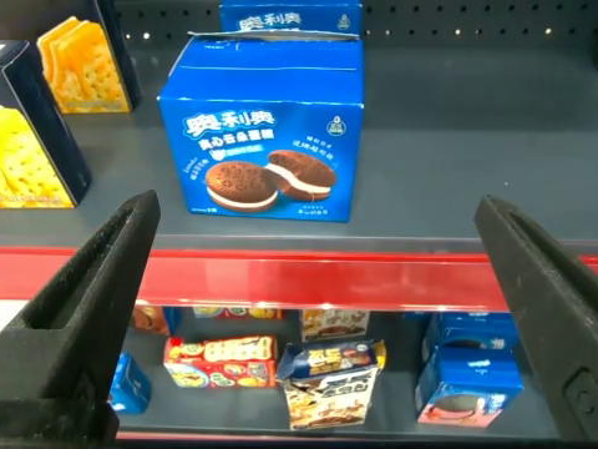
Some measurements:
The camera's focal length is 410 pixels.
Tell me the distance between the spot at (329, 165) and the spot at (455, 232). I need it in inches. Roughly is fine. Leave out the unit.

4

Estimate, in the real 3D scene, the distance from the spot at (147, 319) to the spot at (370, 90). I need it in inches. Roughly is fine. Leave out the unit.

19

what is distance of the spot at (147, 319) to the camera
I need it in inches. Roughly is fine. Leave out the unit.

24

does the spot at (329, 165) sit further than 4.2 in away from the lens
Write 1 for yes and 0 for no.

1

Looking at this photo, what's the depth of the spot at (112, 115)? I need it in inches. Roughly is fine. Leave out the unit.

14

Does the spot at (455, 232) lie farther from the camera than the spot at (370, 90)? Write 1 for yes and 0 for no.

0

